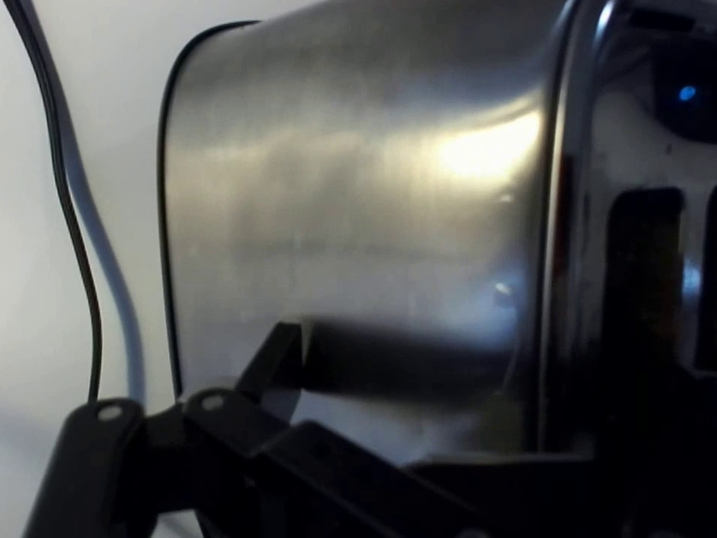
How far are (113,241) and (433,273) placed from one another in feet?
0.66

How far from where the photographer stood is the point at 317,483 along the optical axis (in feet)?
0.27

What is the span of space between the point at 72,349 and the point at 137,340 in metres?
0.03

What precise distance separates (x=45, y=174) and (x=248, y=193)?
0.515 ft

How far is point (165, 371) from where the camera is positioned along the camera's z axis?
0.934ft

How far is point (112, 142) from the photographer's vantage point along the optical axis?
264mm

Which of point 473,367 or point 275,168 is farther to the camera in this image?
point 275,168

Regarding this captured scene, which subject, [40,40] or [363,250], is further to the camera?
[40,40]

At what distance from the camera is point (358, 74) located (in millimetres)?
133

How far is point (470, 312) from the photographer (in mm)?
119

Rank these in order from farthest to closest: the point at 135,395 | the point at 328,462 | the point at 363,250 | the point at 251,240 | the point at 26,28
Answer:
1. the point at 135,395
2. the point at 26,28
3. the point at 251,240
4. the point at 363,250
5. the point at 328,462

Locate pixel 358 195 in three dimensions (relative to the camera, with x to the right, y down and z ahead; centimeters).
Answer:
(0.0, -1.8, 13.3)

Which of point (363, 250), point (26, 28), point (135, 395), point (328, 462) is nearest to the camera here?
point (328, 462)

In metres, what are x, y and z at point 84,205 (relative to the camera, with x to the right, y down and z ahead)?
(-0.134, -0.031, 0.263)

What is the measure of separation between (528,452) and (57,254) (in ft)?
0.78

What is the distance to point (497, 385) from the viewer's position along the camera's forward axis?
11.7 cm

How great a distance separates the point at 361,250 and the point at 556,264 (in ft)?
0.15

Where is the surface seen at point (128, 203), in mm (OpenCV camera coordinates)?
(-115, -33, 270)

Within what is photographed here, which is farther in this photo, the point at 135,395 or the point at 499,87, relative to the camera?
the point at 135,395

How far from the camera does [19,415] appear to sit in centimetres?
26.4

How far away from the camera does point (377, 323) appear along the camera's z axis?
13.3 centimetres

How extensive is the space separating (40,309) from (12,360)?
0.03 meters

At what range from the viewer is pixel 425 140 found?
0.12m
